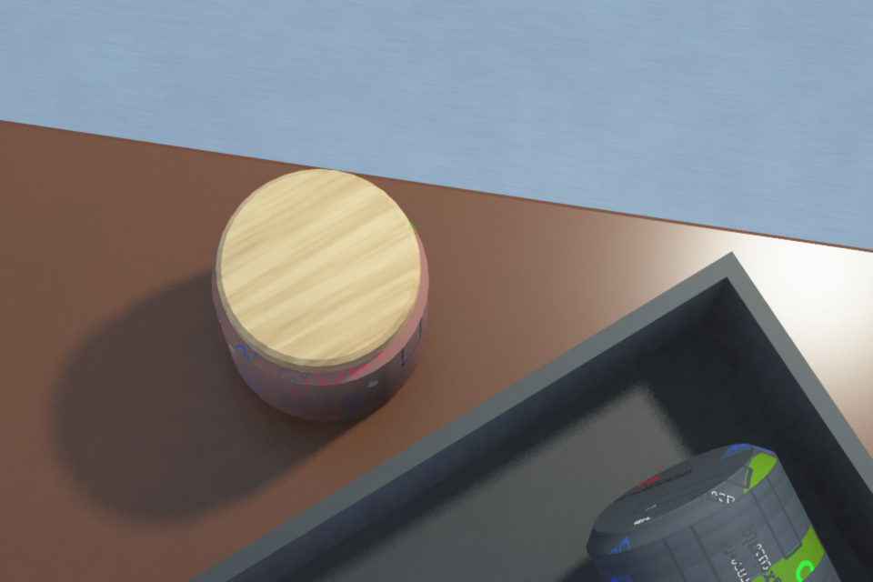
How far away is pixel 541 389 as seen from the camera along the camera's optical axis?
2.538ft

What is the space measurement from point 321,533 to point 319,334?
0.078 meters

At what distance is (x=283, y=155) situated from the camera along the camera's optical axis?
5.408 ft

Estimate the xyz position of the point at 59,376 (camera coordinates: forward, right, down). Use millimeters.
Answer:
(848, -151, 34)

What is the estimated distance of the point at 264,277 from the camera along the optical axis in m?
0.762

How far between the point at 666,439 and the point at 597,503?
38 mm

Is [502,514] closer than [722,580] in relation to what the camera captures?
No

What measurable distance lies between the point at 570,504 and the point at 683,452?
0.050 meters

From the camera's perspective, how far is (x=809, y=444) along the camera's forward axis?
0.805 m

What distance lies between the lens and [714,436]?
0.843 m

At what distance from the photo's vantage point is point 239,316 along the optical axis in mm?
758

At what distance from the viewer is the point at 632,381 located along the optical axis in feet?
2.782

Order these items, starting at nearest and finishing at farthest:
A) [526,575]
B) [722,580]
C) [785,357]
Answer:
1. [722,580]
2. [785,357]
3. [526,575]

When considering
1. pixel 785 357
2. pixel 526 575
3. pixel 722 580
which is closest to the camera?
pixel 722 580

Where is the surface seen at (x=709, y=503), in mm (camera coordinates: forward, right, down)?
(728, 94, 73)

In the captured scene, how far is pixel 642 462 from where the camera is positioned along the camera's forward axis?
0.840 m

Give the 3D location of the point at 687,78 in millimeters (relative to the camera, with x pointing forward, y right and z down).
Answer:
(1669, 198, -167)

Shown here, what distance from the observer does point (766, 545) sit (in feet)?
2.398

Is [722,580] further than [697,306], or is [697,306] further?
[697,306]

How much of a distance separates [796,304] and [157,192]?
0.866 ft

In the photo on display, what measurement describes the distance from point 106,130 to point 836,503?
953 mm

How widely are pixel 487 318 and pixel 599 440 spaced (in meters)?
0.067
